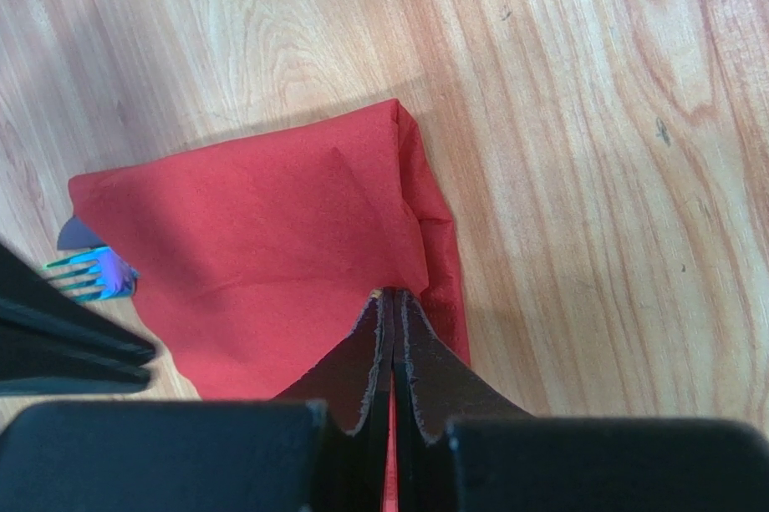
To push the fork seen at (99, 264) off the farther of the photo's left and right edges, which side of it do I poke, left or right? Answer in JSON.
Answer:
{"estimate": "left"}
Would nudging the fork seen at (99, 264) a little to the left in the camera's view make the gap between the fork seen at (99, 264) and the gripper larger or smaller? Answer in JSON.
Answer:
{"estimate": "larger"}
